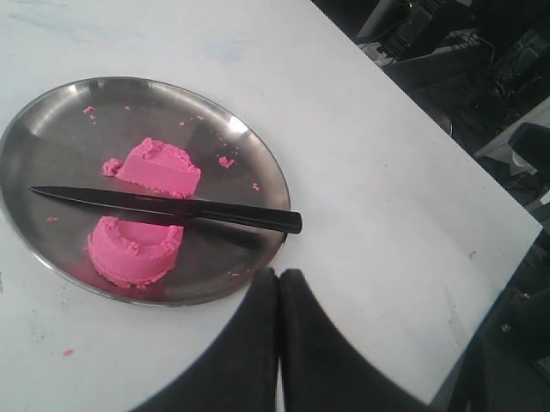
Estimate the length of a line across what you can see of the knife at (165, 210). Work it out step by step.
Real size ≈ 21.3 cm
Endpoints: (56, 199), (302, 225)
Size in the image = √((302 − 56)² + (225 − 199)²) = 247 px
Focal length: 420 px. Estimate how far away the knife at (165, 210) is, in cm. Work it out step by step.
Distance = focal length × real size / size in the image = 420 × 21.3 / 247 = 36.2 cm
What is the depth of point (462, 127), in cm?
302.6
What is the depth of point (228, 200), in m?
0.427
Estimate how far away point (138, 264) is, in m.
0.317
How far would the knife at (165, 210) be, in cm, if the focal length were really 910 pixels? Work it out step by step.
Distance = focal length × real size / size in the image = 910 × 21.3 / 247 = 78.5 cm
